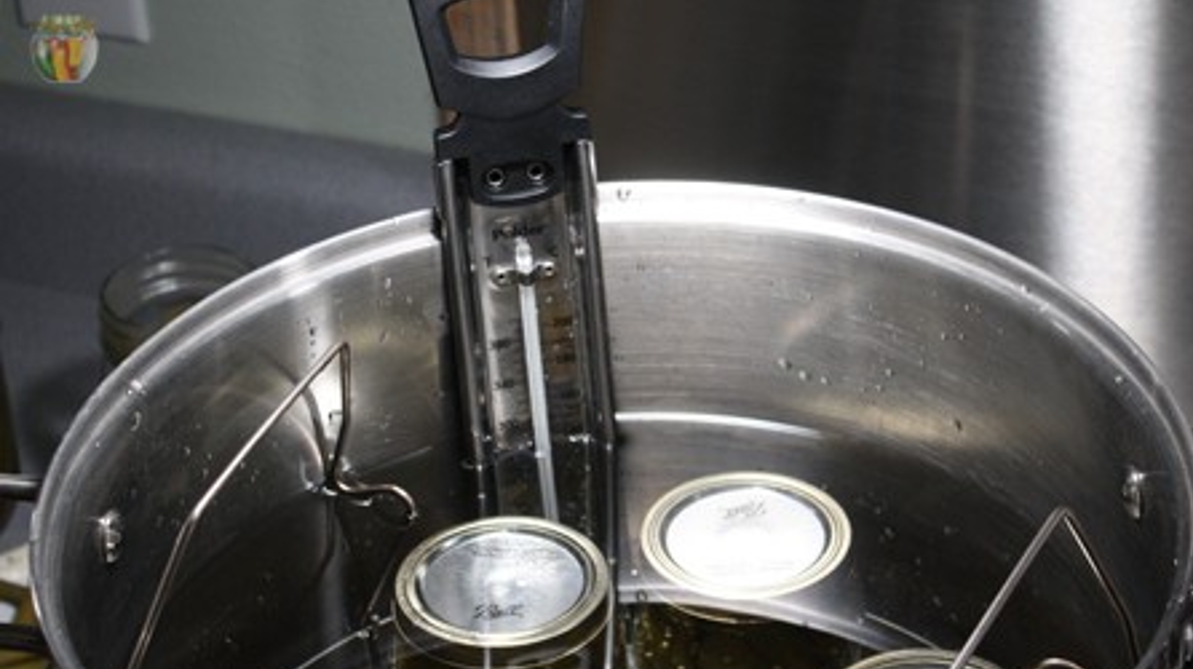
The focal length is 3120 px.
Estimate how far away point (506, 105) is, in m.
1.007
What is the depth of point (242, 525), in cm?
107.5
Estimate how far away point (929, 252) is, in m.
1.053
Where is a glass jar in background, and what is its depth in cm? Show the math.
Location: (159, 293)
Opposite edges: (100, 330), (231, 252)
Span in pixels = √((231 − 100)² + (330 − 252)²) = 152 px
Real span ≈ 6.2 cm
Distance from the camera = focal length × real span / span in pixels = 3120 × 6.2 / 152 = 127.3 cm
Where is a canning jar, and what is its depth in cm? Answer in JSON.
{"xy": [731, 619], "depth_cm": 107.3}
